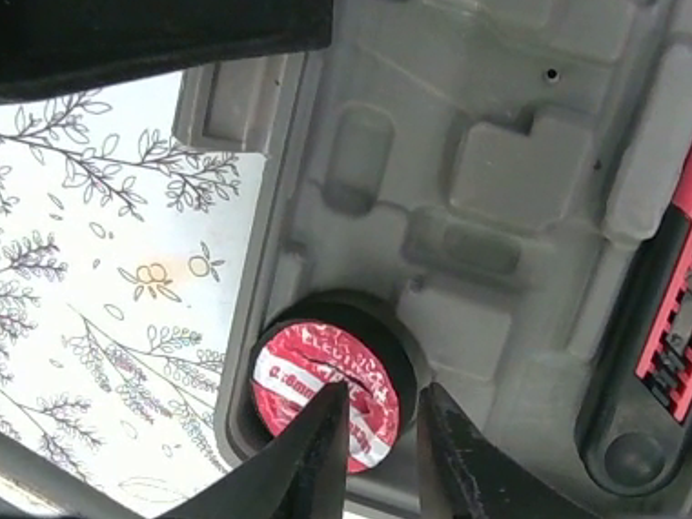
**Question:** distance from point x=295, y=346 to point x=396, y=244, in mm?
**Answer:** 35

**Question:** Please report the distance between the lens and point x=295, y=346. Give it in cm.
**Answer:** 17.0

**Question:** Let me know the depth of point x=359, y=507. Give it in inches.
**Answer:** 7.2

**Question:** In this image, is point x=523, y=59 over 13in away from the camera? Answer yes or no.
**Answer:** no

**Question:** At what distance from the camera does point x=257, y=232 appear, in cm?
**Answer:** 16.8

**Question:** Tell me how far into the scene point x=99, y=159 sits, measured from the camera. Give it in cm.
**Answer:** 19.8

